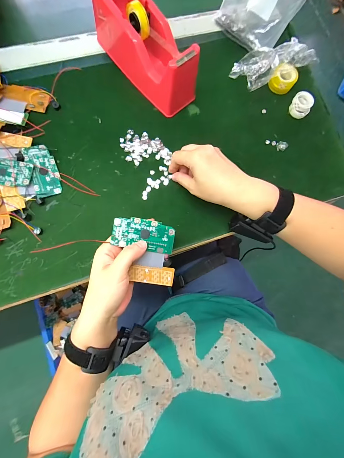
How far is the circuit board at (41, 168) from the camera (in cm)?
34.6
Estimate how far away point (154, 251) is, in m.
0.283
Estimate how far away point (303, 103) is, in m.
0.392
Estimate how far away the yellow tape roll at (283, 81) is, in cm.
39.9
